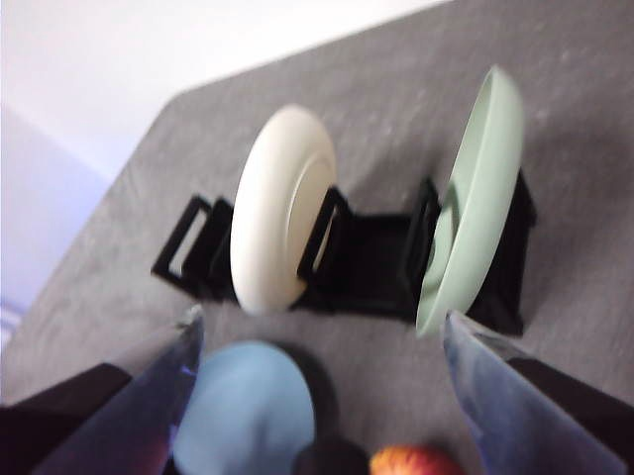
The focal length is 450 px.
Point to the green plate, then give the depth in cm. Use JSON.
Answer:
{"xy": [476, 199], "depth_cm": 23.6}

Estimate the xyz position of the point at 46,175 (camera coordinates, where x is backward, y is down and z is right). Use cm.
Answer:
(-121.7, -16.5, -75.6)

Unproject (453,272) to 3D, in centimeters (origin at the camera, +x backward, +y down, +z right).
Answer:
(-24.7, 2.0, 7.1)

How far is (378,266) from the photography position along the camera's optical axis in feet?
1.50

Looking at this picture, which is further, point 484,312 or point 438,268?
point 438,268

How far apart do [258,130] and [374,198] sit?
1.062 ft

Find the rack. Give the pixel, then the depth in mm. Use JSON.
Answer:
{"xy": [368, 263], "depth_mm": 467}

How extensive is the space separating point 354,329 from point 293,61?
0.58 metres

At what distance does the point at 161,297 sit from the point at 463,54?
0.53 meters

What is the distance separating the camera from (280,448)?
0.40 metres

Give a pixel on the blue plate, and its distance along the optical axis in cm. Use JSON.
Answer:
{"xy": [249, 421], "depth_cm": 43.2}

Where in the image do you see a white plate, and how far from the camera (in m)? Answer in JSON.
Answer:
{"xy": [277, 213], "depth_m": 0.346}

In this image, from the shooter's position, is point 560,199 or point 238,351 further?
point 238,351

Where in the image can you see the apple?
(416,462)

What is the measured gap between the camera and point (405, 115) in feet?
1.88

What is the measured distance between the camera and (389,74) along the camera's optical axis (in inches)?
25.25

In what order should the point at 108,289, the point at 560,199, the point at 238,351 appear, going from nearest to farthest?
1. the point at 560,199
2. the point at 238,351
3. the point at 108,289

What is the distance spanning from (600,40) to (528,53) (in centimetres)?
7.3

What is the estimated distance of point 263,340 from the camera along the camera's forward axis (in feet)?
1.61

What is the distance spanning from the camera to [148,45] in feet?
3.12

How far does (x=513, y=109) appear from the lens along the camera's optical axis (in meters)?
0.26

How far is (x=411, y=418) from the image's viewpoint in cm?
36.2
